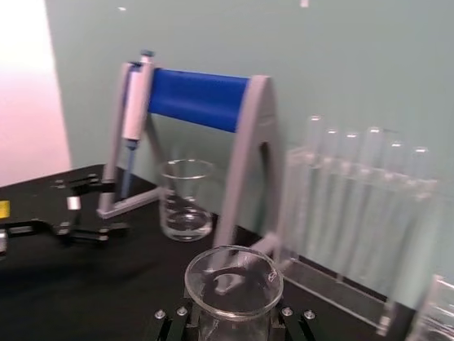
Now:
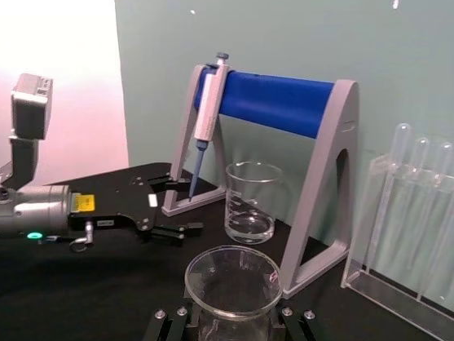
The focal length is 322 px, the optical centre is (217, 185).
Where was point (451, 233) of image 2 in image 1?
[365, 217]
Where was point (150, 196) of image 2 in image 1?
[70, 198]
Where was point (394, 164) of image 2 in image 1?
[309, 155]
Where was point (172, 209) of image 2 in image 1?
[108, 211]
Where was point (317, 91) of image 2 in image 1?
[234, 86]
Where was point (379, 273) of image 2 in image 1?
[308, 259]
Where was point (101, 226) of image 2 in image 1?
[17, 233]
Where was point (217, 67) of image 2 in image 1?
[141, 64]
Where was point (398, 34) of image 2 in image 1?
[308, 32]
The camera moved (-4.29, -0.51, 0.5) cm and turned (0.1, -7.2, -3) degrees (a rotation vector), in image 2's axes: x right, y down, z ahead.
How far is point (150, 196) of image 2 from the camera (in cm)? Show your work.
Match in image 1: (70, 198)
Lens distortion: small
Without the rotation = (70, 198) rotated by (-0.1, 7.2, 3) degrees = (116, 192)
Parallax in x = 116 − 150 = -34 px
Pixels from centre = 116 − 217 = -101 px
Depth = (focal length × move right − pixels from centre × move ahead) / parallax = (322 × (-4.29) − (-101) × 0.5) / (-34) = (-1381.38 − (-50.5)) / (-34) = -1330.88 / (-34) = 39.1 cm
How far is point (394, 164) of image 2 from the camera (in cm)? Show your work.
Match in image 1: (309, 155)
Lens distortion: small
Without the rotation = (309, 155) rotated by (-0.1, 7.2, 3) degrees = (356, 160)
Parallax in x = 356 − 394 = -38 px
Pixels from centre = 356 − 217 = 139 px
Depth = (focal length × move right − pixels from centre × move ahead) / parallax = (322 × (-4.29) − 139 × 0.5) / (-38) = (-1381.38 − 69.5) / (-38) = -1450.88 / (-38) = 38.2 cm
